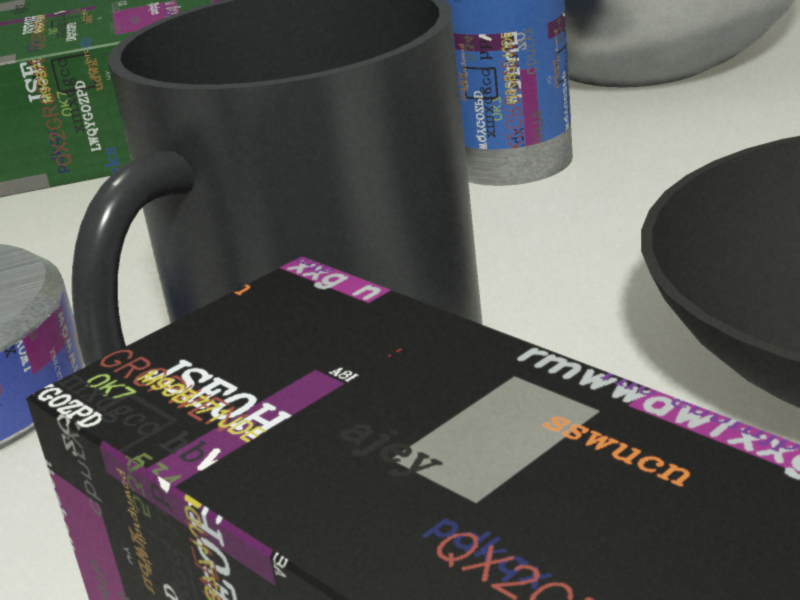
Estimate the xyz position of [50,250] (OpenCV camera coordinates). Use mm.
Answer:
(-133, -19, 464)

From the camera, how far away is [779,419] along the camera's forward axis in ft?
1.032

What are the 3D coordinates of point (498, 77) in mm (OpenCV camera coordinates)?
(36, -81, 447)

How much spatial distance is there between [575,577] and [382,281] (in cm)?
14.2

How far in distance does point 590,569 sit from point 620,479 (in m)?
0.019

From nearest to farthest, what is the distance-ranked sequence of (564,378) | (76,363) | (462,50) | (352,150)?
(564,378) < (352,150) < (76,363) < (462,50)

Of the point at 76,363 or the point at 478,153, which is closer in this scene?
the point at 76,363

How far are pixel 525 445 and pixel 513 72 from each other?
284 millimetres

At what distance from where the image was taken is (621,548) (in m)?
0.160

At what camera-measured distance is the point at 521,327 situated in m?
0.371

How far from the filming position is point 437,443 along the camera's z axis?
7.31 inches

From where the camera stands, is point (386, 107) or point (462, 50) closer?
point (386, 107)

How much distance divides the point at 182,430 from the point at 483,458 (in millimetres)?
50

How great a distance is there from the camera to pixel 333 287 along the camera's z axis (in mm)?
235

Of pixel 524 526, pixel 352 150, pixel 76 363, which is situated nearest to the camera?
pixel 524 526

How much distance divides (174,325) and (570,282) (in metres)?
0.190

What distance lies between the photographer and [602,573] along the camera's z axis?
0.156 meters

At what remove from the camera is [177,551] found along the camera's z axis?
19.2 cm

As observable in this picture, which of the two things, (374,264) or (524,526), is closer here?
(524,526)

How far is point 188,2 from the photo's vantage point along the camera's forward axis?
54.8cm

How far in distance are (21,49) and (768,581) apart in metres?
0.435

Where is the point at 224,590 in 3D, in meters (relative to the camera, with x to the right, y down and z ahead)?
(-0.026, 0.044, 0.184)

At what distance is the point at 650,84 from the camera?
0.543 metres
